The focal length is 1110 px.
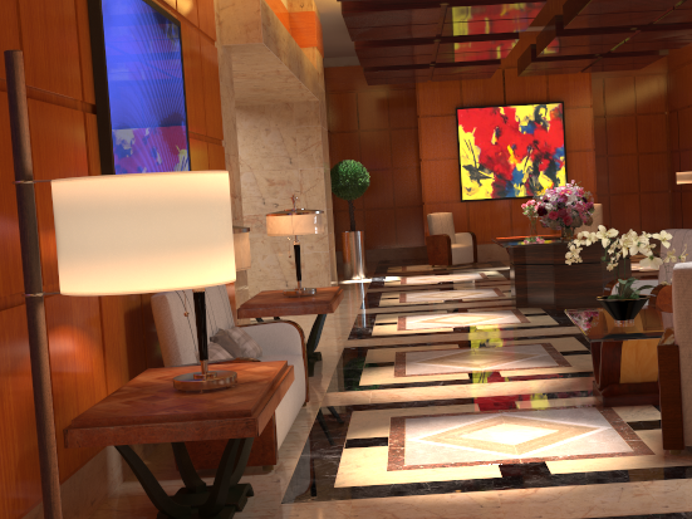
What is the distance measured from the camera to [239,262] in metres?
4.59

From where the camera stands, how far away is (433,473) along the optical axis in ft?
17.8

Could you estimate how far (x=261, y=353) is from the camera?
7.04m

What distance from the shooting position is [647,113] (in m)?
22.4

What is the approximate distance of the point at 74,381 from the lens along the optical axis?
16.0ft

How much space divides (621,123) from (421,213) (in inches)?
176

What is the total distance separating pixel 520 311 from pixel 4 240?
8604 mm

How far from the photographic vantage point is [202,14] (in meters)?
8.64

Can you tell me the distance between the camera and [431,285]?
634 inches

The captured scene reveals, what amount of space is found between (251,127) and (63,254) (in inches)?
559

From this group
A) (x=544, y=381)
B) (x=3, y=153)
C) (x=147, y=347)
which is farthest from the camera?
(x=544, y=381)

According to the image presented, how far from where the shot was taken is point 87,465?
5.14m

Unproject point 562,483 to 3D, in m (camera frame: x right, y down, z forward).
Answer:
(1.00, 1.03, 5.06)

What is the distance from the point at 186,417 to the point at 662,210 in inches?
774

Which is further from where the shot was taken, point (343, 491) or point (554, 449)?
point (554, 449)

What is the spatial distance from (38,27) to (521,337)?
6.27 meters

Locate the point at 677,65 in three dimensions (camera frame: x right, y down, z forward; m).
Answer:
(6.51, -3.80, 21.53)

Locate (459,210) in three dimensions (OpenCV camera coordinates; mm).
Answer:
(2098, -907, 20545)

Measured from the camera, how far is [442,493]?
16.6 ft

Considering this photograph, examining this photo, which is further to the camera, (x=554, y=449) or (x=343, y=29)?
(x=343, y=29)

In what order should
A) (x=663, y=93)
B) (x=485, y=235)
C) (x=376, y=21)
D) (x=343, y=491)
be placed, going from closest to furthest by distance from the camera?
(x=343, y=491), (x=376, y=21), (x=485, y=235), (x=663, y=93)

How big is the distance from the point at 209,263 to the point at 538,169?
62.1 ft

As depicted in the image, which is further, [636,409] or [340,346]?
[340,346]
